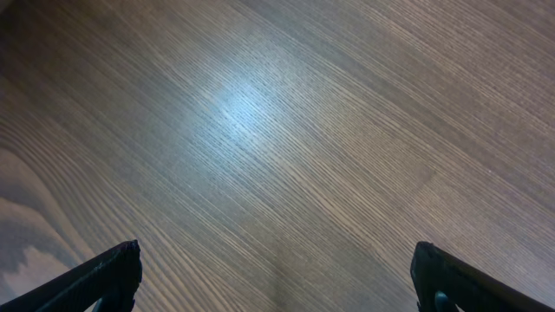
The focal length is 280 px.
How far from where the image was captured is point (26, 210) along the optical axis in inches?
11.48

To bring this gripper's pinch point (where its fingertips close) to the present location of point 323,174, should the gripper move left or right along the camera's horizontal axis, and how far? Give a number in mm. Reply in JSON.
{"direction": "right", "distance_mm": 46}

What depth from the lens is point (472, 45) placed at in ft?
0.934

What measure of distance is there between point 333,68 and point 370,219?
15.7cm

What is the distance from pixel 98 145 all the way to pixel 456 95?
0.371 meters

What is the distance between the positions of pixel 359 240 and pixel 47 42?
0.397 metres

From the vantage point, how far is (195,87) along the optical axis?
0.295m

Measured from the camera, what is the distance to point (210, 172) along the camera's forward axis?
284 mm

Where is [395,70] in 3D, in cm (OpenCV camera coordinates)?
(11.9, -8.8, 28.6)

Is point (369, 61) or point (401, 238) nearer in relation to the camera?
point (401, 238)

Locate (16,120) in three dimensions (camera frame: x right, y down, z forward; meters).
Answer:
(-0.284, -0.039, 0.302)

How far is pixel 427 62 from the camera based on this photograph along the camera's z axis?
0.935 ft

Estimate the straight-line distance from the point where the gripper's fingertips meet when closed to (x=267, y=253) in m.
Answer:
0.188

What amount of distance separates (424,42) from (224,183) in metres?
0.250

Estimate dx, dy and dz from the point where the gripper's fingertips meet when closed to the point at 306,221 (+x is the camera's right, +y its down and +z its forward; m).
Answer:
(0.028, 0.029, 0.179)

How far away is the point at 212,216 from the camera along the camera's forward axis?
279 mm

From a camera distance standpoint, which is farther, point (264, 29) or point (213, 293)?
point (264, 29)

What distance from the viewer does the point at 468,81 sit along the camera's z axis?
280mm

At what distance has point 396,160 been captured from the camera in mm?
276

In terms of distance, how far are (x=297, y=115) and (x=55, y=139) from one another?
0.259 metres

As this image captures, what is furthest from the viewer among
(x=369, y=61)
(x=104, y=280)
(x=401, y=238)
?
(x=369, y=61)

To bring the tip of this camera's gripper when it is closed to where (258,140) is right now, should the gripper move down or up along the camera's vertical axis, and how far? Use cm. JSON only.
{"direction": "up", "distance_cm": 5.0}

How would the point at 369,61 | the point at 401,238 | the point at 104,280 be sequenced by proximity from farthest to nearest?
1. the point at 369,61
2. the point at 401,238
3. the point at 104,280

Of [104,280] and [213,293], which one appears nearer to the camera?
[104,280]

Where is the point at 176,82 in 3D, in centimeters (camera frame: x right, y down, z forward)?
(-10.8, -7.8, 29.6)

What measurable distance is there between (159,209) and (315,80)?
20.5 centimetres

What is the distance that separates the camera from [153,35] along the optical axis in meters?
0.304
